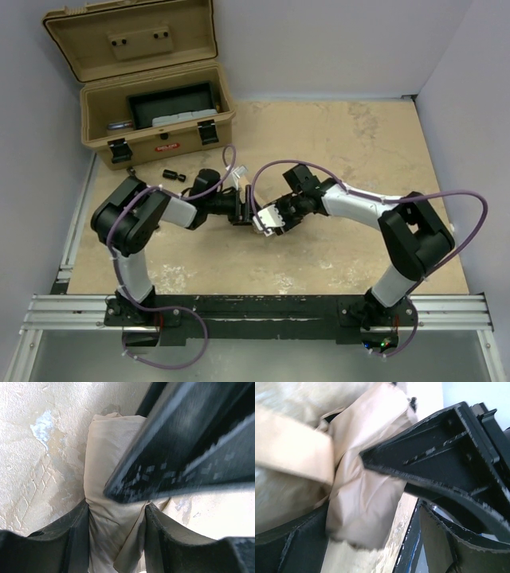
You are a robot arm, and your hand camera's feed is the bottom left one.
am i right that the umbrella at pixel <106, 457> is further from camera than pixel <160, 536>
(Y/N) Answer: Y
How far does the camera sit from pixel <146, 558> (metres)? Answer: 0.120 metres
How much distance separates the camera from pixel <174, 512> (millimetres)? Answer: 212 millimetres
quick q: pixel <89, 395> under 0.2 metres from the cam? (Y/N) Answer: Y
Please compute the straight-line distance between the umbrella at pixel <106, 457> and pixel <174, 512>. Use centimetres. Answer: 13.8 centimetres
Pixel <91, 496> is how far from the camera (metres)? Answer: 0.112 metres
